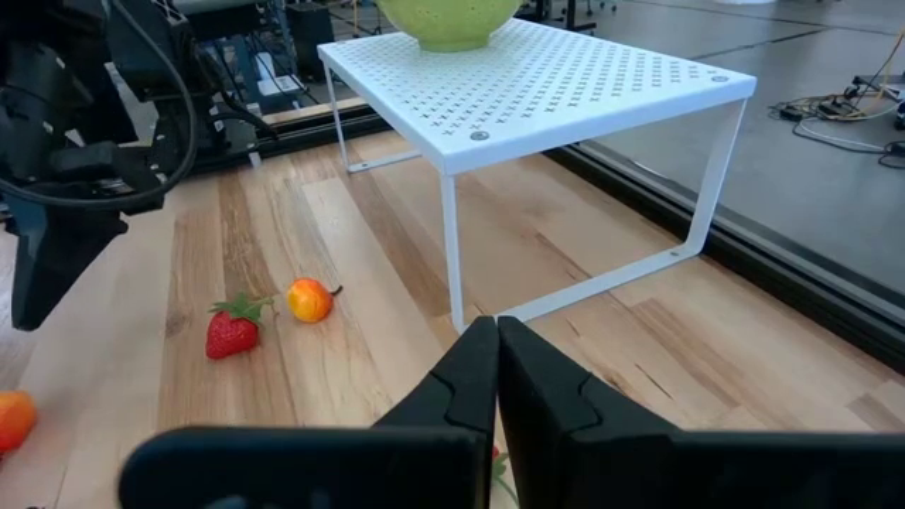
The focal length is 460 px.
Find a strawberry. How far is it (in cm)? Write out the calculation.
Position in the image: (234, 325)
Endpoints: (232, 353), (244, 294)
Apparent size = sqrt((244 - 232)**2 + (353 - 294)**2) = 60 px
Real size ~ 4.3 cm
Depth = focal length * real size / apparent size = 460 * 4.3 / 60 = 33.0 cm
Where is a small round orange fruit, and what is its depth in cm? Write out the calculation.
Position in the image: (308, 297)
Endpoints: (287, 293), (331, 307)
Apparent size = sqrt((331 - 287)**2 + (307 - 293)**2) = 46 px
Real size ~ 3.3 cm
Depth = focal length * real size / apparent size = 460 * 3.3 / 46 = 33.0 cm
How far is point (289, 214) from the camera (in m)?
0.467
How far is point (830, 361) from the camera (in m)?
0.279
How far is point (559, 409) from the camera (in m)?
0.063
